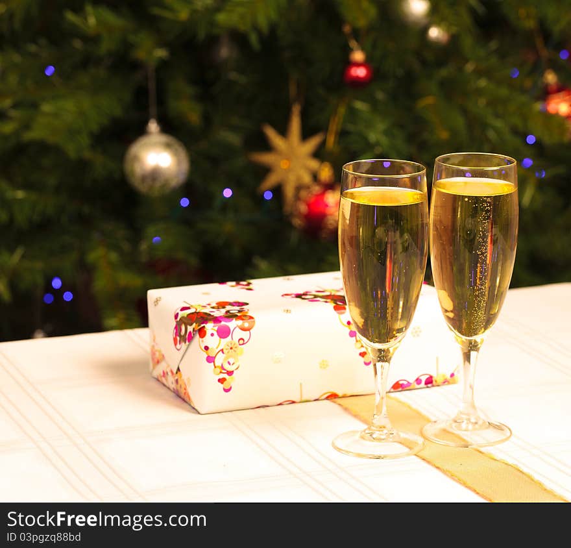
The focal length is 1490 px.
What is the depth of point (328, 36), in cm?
169.4
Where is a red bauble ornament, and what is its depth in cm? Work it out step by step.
Pixel: (318, 206)
Edge pixels: (312, 236), (328, 163)
Size in the image = √((328 - 312)² + (236 - 163)²) = 75 px
Physical size ≈ 8.3 cm
Distance from the camera = focal length × physical size / size in the image = 1490 × 8.3 / 75 = 164.9 cm
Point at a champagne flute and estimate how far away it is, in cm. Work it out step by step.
Pixel: (382, 279)
Edge pixels: (379, 456), (385, 160)
Size in the image = √((385 - 379)² + (456 - 160)²) = 296 px
Physical size ≈ 18.9 cm
Distance from the camera = focal length × physical size / size in the image = 1490 × 18.9 / 296 = 95.1 cm
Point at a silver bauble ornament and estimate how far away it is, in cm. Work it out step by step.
Pixel: (156, 162)
Edge pixels: (155, 195), (156, 120)
Size in the image = √((156 - 155)² + (195 - 120)²) = 75 px
Physical size ≈ 8.1 cm
Distance from the camera = focal length × physical size / size in the image = 1490 × 8.1 / 75 = 160.9 cm
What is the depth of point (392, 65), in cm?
168.0
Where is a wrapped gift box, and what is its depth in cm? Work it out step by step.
Pixel: (282, 344)
Edge pixels: (152, 339), (459, 352)
Size in the image = √((459 - 152)² + (352 - 339)²) = 307 px
Physical size ≈ 21.5 cm
Distance from the camera = focal length × physical size / size in the image = 1490 × 21.5 / 307 = 104.3 cm
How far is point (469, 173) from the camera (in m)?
0.961
